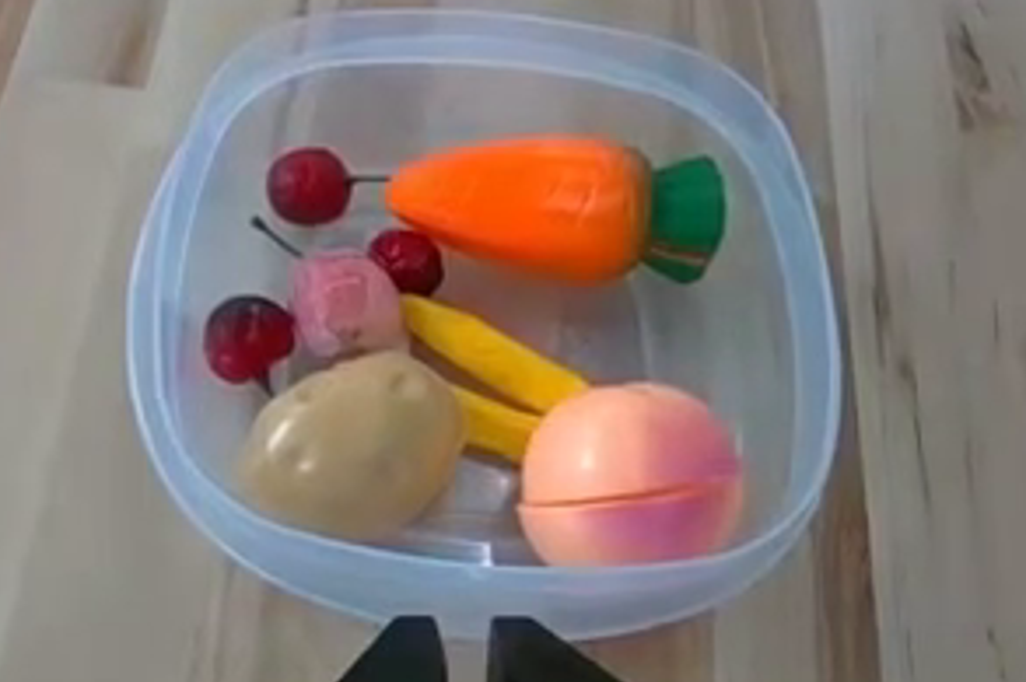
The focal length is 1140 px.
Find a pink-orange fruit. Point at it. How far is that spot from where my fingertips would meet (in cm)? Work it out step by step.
Where the fingertips would meet: pixel (486, 679), depth ≈ 11.0 cm
Pink-orange fruit: pixel (635, 470), depth ≈ 27.0 cm
Ahead = object depth - fingertip depth = 27.0 - 11.0 = 16.0 cm
Right of the fingertips ≈ 5.0 cm
Down from the fingertips ≈ -2.2 cm
Distance = sqrt(ahead^2 + right^2 + down^2) = sqrt(16.0^2 + 5.0^2 + (-2.2)^2) = 16.9 cm
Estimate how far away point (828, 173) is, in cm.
36.9
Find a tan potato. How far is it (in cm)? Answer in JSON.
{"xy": [344, 445], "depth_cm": 27.2}
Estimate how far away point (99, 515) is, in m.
0.30
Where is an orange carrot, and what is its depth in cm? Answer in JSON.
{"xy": [555, 201], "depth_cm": 30.3}
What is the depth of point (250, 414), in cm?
31.4
